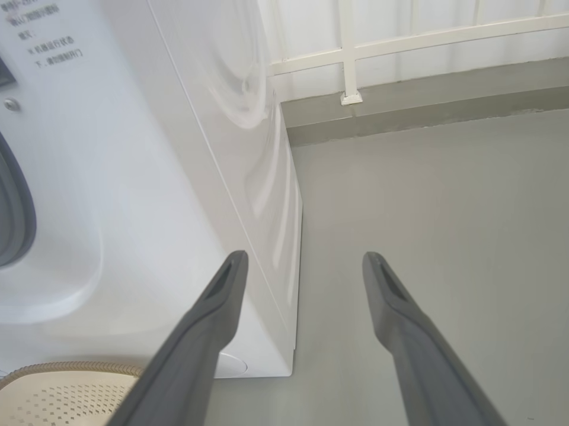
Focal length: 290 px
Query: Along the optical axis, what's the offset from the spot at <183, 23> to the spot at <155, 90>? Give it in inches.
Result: -1.7 inches
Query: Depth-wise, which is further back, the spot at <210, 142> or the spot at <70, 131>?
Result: the spot at <210, 142>
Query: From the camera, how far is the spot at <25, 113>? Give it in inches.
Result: 7.9 inches
